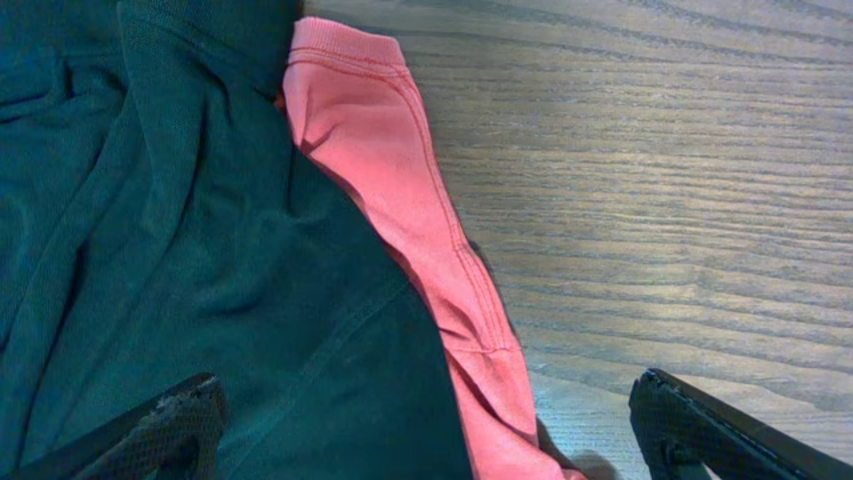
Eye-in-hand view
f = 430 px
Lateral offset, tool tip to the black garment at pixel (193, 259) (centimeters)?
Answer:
12.1 cm left
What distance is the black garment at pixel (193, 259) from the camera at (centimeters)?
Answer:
22.2 cm
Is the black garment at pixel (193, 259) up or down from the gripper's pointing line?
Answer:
down
